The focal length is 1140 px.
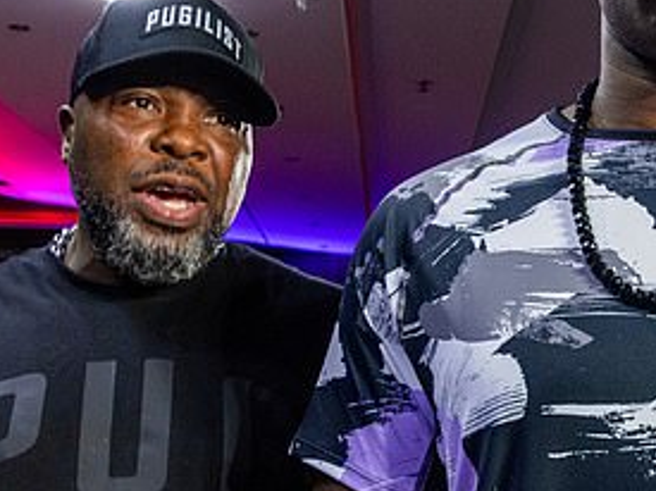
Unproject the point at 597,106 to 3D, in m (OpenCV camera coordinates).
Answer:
(0.28, -0.14, 1.14)

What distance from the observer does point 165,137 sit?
1.57m

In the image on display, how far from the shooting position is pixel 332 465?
1.06 meters

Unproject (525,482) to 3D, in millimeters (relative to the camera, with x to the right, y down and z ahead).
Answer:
(163, 196, 933)

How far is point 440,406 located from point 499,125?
22.4 feet

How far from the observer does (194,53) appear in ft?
5.10

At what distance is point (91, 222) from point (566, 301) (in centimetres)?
80

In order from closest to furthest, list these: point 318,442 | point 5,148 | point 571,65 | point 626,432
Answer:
point 626,432, point 318,442, point 571,65, point 5,148

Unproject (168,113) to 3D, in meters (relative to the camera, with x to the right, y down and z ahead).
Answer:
(-0.22, -0.18, 1.60)

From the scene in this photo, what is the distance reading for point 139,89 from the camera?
5.25 ft

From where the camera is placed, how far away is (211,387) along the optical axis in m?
1.44

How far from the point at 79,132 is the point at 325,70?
484cm

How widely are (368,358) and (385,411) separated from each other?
5 centimetres

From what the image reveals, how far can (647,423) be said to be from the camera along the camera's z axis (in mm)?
908

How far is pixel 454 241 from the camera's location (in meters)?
1.05

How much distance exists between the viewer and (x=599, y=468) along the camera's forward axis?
91 cm

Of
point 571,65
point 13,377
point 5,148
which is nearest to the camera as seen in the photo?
point 13,377

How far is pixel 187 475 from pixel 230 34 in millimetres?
622

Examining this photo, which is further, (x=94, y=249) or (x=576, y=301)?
(x=94, y=249)

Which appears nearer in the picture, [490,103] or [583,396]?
[583,396]

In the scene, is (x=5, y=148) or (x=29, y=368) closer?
(x=29, y=368)

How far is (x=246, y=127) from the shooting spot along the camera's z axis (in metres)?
1.68

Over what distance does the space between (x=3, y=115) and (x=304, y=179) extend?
2.35m
